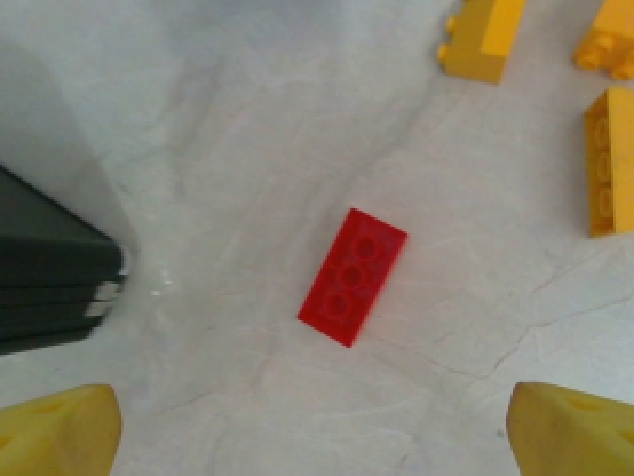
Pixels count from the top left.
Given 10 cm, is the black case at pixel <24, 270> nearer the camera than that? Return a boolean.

False

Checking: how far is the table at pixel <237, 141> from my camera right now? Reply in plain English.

The table at pixel <237, 141> sits 26.8 cm from the camera.

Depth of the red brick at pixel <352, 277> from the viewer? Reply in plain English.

The camera is separated from the red brick at pixel <352, 277> by 21.9 cm.

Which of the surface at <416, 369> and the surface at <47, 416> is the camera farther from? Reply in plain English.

Between the surface at <416, 369> and the surface at <47, 416>, the greater distance from the camera belongs to the surface at <416, 369>.

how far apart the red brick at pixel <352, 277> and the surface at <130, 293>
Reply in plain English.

The real-world distance between the red brick at pixel <352, 277> and the surface at <130, 293> is approximately 15.0 cm.

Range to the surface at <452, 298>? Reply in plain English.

The z-distance from the camera to the surface at <452, 298> is 22.9 cm.

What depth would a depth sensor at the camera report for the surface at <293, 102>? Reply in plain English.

The surface at <293, 102> has a depth from the camera of 26.1 cm.

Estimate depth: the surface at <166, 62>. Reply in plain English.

Seen from the camera, the surface at <166, 62> lies at a depth of 28.6 cm.

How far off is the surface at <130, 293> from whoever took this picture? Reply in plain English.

The surface at <130, 293> lies at roughly 27.9 cm from the camera.

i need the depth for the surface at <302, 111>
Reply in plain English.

In this image, the depth of the surface at <302, 111> is roughly 25.9 cm.

